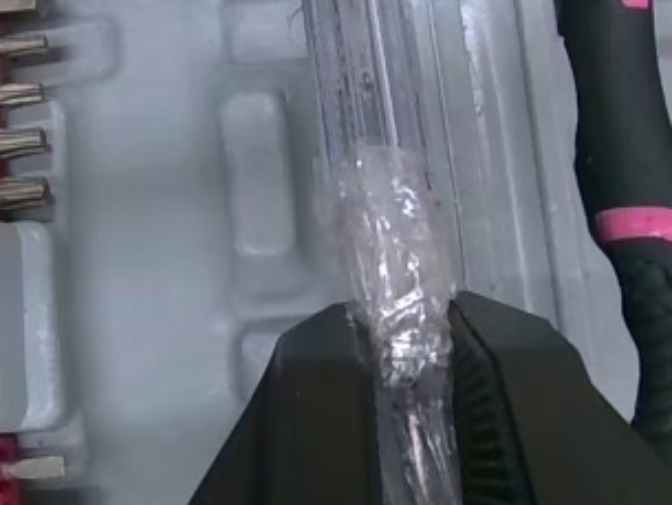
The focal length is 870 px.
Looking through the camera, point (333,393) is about 0.08 m away.
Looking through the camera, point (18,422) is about 0.11 m away.
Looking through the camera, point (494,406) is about 0.08 m away.
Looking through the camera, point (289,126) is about 0.12 m away.
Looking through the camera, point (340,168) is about 0.10 m away.
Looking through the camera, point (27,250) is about 0.12 m away.
